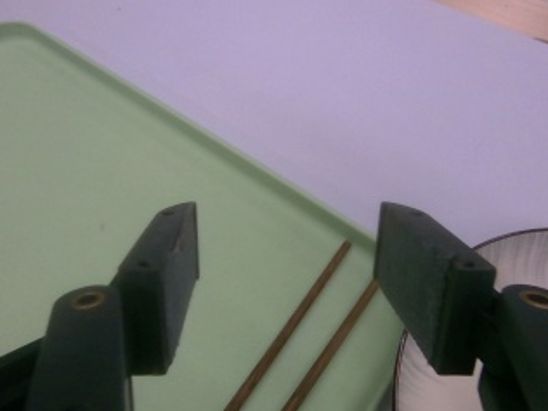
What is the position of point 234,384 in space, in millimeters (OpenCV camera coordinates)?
(-19, 86, 180)

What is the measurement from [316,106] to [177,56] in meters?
0.119

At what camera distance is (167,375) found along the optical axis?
0.590 feet

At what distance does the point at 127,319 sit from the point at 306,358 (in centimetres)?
13.9

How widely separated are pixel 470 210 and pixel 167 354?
0.661ft

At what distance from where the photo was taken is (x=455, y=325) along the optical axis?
2.91 inches

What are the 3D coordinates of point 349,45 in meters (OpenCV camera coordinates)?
(0.059, -0.126, 0.300)

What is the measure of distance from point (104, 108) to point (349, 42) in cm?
19.4

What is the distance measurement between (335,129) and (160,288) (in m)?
0.208

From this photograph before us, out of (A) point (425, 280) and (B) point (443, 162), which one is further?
(B) point (443, 162)

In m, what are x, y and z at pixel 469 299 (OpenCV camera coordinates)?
(0.037, 0.018, 0.073)

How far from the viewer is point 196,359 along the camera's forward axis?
7.23 inches

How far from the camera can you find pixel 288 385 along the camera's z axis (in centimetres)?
18.0

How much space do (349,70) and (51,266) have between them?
9.44 inches

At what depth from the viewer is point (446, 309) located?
0.074m

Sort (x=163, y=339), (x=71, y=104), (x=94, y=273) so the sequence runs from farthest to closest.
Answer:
(x=71, y=104)
(x=94, y=273)
(x=163, y=339)

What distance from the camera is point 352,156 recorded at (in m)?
0.241

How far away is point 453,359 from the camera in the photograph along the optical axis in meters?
0.075

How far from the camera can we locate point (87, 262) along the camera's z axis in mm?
204

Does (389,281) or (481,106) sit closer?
(389,281)

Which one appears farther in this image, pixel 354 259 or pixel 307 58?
pixel 307 58

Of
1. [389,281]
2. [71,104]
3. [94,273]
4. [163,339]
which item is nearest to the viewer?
[163,339]

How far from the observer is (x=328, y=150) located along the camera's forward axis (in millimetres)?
245
